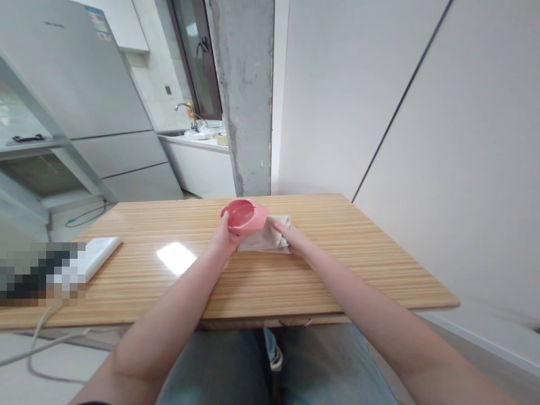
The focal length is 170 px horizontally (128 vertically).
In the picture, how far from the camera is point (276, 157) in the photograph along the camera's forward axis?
76.2 centimetres

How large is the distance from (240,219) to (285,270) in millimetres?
187

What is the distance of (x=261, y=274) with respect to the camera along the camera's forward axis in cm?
37.7

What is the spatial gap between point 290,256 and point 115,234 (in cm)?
48.9

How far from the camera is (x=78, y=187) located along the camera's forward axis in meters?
2.116

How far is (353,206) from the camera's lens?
2.059ft

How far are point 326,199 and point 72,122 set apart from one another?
154.1 cm

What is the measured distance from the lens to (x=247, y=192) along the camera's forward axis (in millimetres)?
1006

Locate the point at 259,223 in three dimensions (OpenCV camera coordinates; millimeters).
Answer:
(-24, 62, 390)

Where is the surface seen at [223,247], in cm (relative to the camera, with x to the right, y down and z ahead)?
(-9.6, 12.2, 34.8)

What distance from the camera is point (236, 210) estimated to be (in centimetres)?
45.1

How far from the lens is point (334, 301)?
0.329 m

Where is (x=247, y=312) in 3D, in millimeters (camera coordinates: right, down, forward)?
(-42, 256, 307)

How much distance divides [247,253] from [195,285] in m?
0.159

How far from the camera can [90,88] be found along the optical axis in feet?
2.972

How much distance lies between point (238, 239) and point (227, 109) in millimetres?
708

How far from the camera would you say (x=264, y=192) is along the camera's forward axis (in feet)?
2.980
